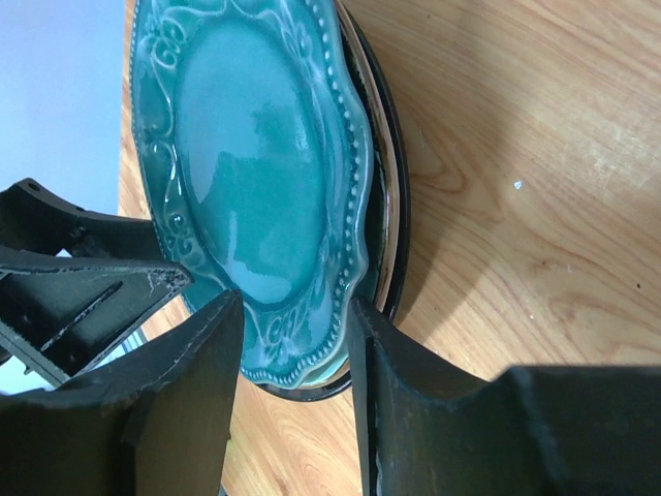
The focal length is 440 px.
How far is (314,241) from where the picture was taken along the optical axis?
18.6 centimetres

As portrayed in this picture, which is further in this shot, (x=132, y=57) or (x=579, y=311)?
(x=132, y=57)

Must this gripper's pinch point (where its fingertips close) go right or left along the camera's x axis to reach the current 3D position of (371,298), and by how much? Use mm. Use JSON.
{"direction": "right", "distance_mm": 26}

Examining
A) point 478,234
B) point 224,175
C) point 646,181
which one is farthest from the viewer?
point 224,175

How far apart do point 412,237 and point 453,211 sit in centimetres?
2.3

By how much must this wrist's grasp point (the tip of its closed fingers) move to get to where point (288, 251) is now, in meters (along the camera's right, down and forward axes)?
(-0.007, -0.015, 0.051)

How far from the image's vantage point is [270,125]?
188 mm

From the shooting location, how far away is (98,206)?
53.7cm

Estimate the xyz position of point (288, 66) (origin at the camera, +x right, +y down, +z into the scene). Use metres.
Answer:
(-0.016, -0.069, 0.166)

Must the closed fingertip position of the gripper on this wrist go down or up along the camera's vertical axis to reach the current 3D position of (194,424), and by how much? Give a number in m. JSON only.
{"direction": "down", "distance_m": 0.018}

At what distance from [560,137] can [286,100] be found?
0.099m

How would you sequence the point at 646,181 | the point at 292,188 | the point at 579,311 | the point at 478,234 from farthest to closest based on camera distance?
the point at 292,188 > the point at 478,234 > the point at 579,311 > the point at 646,181

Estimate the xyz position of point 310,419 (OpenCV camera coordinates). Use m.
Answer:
(-0.013, 0.107, 0.277)

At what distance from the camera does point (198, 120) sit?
0.745ft

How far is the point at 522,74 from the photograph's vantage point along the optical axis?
0.463 feet

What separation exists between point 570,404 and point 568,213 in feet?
0.405

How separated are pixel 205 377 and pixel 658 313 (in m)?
0.124

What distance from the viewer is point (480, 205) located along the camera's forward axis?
0.161 meters

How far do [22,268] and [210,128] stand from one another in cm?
11.1

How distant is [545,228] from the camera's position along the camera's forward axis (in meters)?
0.146

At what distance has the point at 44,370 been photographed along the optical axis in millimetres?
214

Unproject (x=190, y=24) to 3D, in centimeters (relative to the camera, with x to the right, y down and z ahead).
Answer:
(-6.5, -10.4, 20.2)

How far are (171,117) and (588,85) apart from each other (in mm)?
200

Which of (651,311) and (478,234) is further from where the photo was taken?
(478,234)

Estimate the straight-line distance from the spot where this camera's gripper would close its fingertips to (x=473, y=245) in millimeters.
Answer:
70

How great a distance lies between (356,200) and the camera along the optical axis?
139mm

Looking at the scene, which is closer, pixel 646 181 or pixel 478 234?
pixel 646 181
